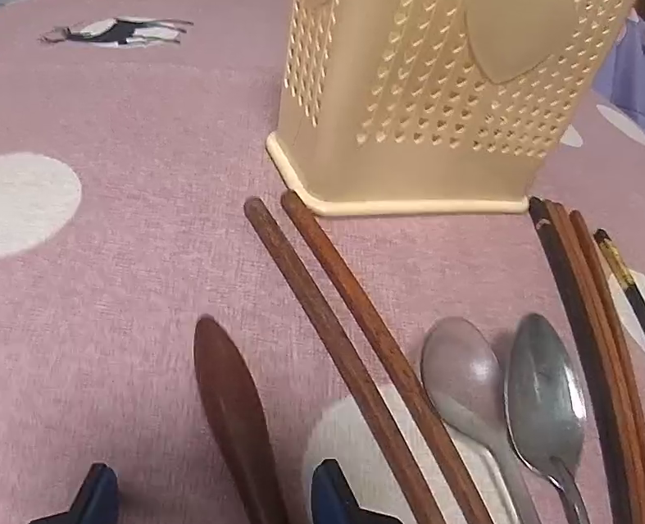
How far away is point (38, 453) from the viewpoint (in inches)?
4.37

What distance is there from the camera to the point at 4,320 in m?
0.14

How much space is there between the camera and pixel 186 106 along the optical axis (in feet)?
0.82

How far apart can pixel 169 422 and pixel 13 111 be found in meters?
0.20

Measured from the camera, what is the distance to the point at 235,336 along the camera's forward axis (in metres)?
0.15

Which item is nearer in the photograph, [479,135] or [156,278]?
[156,278]

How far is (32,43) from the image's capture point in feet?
0.95

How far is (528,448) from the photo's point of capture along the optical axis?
14.7 cm

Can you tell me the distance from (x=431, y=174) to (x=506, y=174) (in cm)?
4.5

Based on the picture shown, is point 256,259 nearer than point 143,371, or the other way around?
point 143,371

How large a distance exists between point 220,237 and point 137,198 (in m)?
0.04

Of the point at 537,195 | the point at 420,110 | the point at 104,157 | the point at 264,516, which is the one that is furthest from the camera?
the point at 537,195

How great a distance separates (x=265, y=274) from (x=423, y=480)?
8.8 cm

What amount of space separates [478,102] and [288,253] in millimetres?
98

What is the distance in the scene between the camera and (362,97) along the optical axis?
0.564ft

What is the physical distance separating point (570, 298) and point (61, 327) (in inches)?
8.15

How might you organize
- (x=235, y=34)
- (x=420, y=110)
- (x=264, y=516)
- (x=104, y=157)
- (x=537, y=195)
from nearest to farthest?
(x=264, y=516)
(x=420, y=110)
(x=104, y=157)
(x=537, y=195)
(x=235, y=34)

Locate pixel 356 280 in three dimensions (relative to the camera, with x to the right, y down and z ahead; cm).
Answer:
(1.2, 0.7, 18.0)

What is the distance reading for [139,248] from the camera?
0.17 m

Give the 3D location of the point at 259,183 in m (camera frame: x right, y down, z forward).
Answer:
(-0.026, -0.034, 0.214)

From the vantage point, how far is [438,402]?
0.486ft

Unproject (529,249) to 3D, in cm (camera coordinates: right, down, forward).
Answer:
(10.1, -0.9, 23.1)

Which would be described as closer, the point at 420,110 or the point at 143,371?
the point at 143,371
